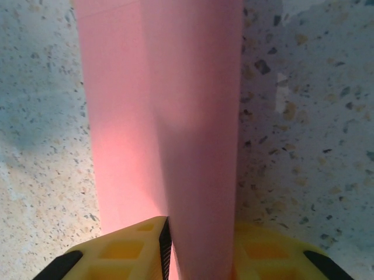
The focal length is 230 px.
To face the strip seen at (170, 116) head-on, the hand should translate 0.008 m left and 0.045 m up.
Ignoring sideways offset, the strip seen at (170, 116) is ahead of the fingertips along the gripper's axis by 0.008 m.
